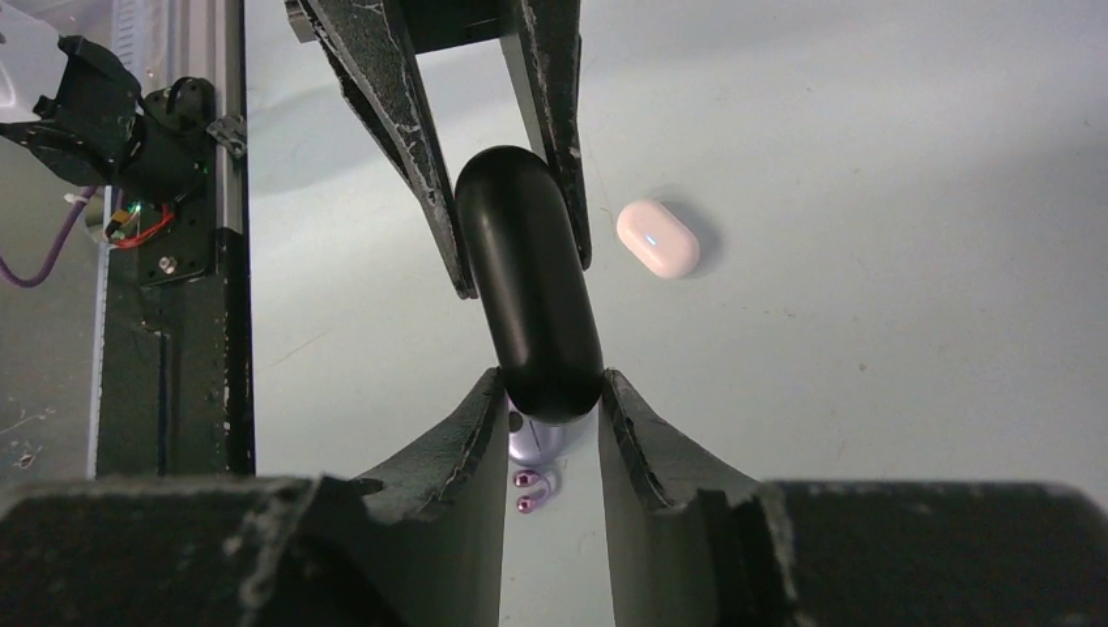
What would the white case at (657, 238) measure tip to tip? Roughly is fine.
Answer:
Roughly 0.07 metres at its longest.
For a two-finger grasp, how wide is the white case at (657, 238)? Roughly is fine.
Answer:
Just about 0.04 metres.
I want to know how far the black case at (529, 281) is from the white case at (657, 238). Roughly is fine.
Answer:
The distance is about 0.29 metres.
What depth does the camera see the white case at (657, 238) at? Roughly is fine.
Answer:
About 0.40 metres from the camera.
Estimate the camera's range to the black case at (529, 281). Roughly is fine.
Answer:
It's 0.12 metres away.
